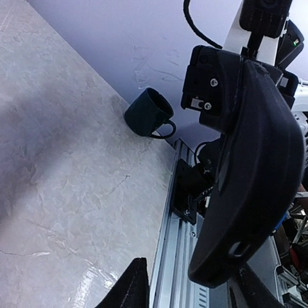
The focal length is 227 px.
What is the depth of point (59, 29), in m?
0.55
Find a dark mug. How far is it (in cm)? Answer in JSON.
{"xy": [147, 115], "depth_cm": 49.1}
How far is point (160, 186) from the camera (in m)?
0.46
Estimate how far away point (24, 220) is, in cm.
19.7
